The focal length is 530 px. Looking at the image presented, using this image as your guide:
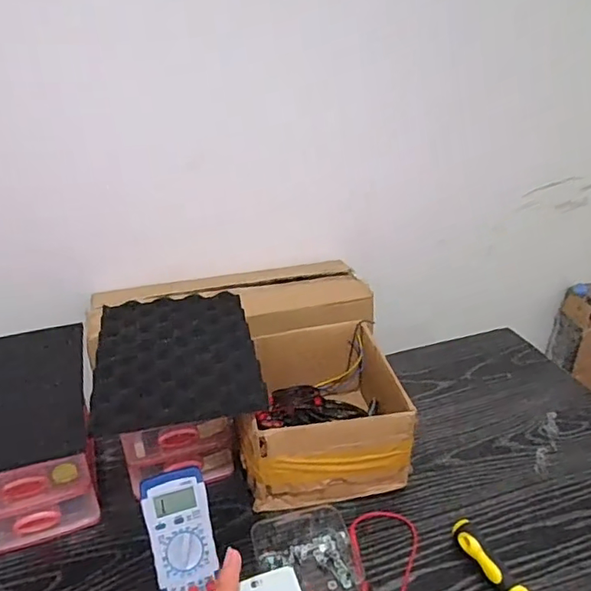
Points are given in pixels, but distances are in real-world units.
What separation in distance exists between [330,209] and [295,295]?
1.613 feet

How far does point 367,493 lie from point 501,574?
0.18m

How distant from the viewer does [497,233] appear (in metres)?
1.49

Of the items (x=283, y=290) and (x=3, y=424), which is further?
(x=283, y=290)

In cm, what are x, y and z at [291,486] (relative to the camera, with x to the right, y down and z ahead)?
(-0.5, 23.0, 64.1)

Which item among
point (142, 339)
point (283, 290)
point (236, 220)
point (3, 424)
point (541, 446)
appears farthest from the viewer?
point (236, 220)

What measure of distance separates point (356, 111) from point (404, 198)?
270 mm

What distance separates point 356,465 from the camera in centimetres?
62.9

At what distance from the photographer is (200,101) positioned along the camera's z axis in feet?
4.62

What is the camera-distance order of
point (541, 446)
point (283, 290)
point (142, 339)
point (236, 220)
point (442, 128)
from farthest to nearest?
point (236, 220) → point (442, 128) → point (283, 290) → point (541, 446) → point (142, 339)

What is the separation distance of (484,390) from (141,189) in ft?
3.60

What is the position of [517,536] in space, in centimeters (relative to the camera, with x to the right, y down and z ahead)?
(26.7, 28.9, 63.9)

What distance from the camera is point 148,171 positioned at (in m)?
1.50

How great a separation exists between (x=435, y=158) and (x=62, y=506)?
1.19 meters

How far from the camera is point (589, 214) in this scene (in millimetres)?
1447

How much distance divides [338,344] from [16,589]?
49.9cm

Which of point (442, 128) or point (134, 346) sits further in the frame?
point (442, 128)

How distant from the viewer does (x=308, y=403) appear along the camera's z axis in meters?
0.77

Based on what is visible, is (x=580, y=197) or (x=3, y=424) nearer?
(x=3, y=424)

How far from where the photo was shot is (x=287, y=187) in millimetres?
1490

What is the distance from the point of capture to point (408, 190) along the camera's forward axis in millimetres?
1461

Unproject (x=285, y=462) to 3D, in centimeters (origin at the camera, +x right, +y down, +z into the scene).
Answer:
(-1.1, 19.4, 61.9)

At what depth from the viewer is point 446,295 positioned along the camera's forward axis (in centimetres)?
155.2
